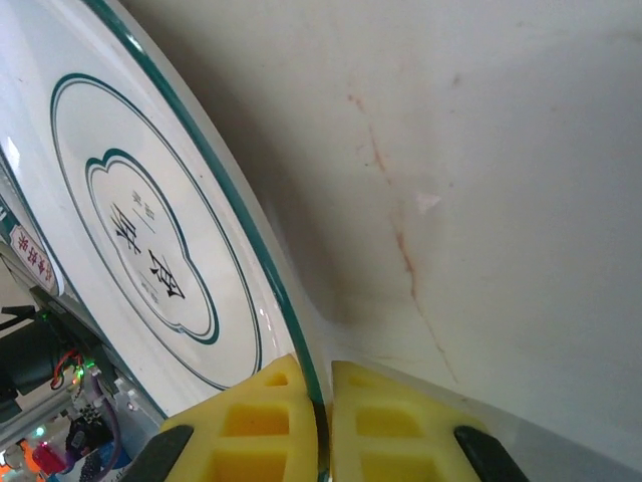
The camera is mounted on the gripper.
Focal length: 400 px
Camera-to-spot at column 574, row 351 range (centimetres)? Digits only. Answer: 5.5
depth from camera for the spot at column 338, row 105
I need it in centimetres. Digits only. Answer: 6.3
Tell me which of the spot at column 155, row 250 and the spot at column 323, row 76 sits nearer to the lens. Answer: spot at column 323, row 76
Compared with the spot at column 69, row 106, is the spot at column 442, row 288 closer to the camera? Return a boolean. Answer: True
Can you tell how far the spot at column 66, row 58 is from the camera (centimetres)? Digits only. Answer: 11.2
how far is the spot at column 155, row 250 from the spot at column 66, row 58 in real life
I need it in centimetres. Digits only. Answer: 6.3
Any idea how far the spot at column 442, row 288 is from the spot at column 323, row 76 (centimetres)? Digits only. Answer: 4.0
